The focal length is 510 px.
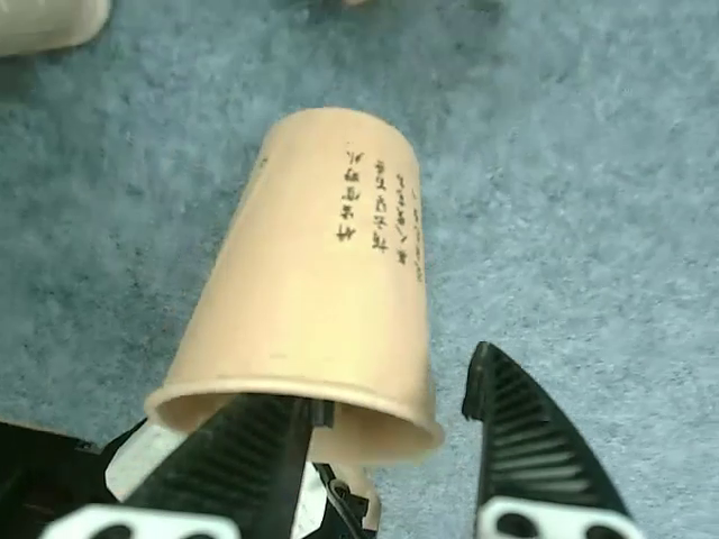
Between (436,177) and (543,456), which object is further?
(436,177)

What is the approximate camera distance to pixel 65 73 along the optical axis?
0.178 m

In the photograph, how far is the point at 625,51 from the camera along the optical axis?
0.167 meters

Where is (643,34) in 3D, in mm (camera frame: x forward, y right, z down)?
(165, 93, -74)

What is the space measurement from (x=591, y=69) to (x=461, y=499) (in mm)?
218

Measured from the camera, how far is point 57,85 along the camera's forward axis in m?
0.181

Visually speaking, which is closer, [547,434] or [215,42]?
[547,434]

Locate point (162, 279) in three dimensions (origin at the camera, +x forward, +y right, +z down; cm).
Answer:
(21.7, -8.2, 0.6)

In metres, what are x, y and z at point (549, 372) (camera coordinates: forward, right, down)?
(0.228, 0.086, 0.048)

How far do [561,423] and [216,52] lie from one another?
0.154 m

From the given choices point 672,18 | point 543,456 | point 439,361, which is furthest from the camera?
point 439,361

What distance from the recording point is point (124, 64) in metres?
0.176

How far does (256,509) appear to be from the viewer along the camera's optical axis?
82mm

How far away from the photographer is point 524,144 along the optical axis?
18.2 centimetres

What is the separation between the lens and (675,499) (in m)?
0.263

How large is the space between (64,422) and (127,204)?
0.445 ft

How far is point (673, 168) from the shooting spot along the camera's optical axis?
0.183 m

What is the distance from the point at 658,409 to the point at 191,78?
0.242 metres

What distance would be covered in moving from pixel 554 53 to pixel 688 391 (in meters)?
0.162

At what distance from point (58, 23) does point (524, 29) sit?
0.146 meters

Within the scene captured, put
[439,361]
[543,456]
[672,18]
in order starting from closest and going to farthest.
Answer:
[543,456]
[672,18]
[439,361]

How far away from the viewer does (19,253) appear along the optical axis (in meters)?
0.216

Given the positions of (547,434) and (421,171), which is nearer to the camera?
(547,434)
